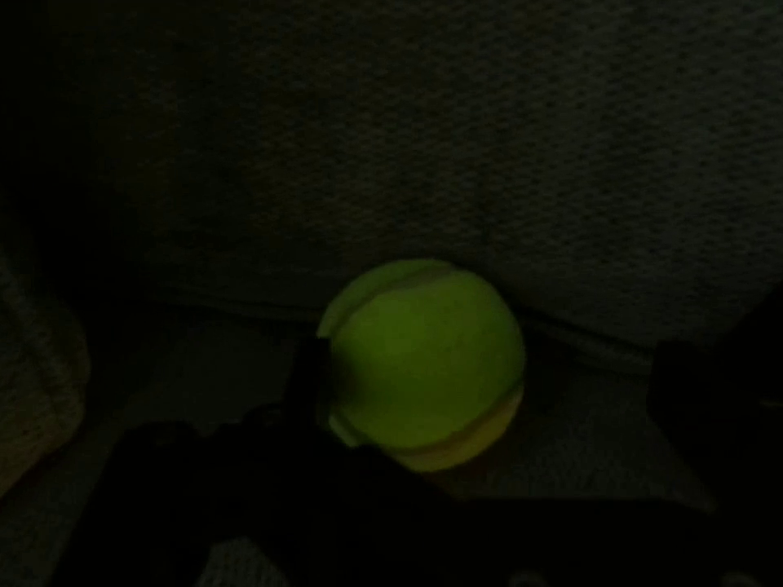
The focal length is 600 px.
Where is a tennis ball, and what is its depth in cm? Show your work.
Pixel: (421, 328)
Opposite edges: (411, 259), (436, 469)
Size in pixels = sqrt((436 - 411)^2 + (469 - 259)^2) = 211 px
Actual size: about 5.9 cm
Distance = focal length * actual size / size in pixels = 600 * 5.9 / 211 = 16.8 cm
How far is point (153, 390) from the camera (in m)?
0.205
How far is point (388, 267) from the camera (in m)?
0.172
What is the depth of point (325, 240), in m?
0.183
